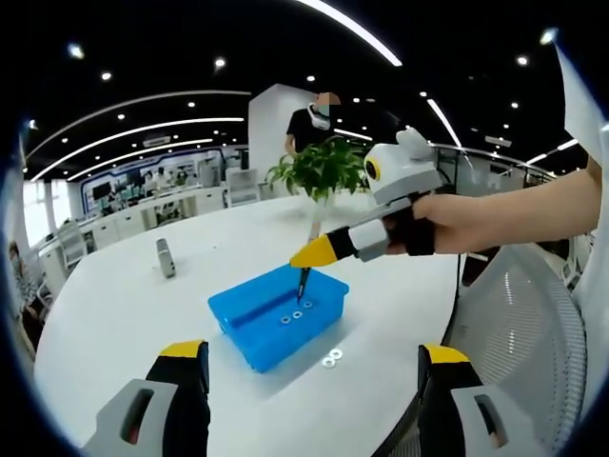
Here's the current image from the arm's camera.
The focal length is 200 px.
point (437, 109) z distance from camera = 2.603 metres
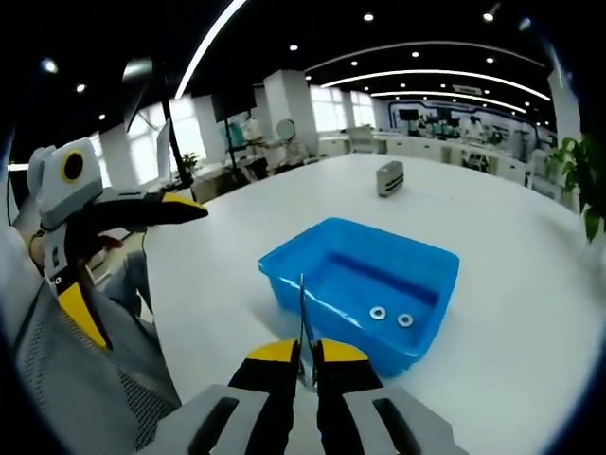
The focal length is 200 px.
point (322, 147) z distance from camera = 3.249 metres
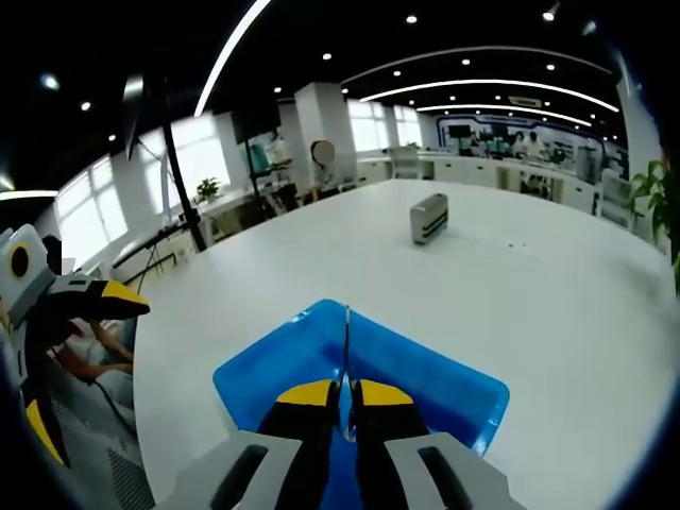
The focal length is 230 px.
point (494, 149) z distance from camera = 3.651 metres
